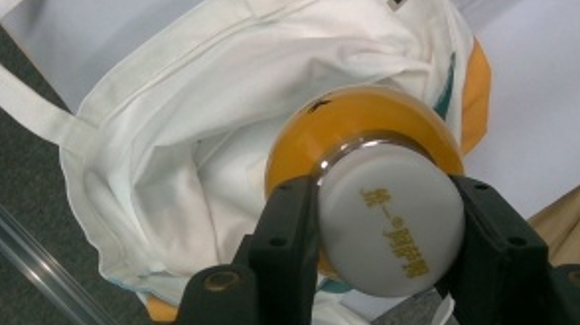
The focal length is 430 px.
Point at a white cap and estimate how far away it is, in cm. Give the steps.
Position in the image: (389, 199)
Endpoints: (390, 144), (390, 296)
Size in the image = 296 − 144 = 152 px
Physical size ≈ 3.3 cm
Distance from the camera = focal length × physical size / size in the image = 430 × 3.3 / 152 = 9.3 cm
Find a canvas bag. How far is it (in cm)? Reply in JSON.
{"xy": [308, 8], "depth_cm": 31.7}
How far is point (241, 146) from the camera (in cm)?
37.6
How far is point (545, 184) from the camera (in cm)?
38.3
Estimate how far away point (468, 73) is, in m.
0.300
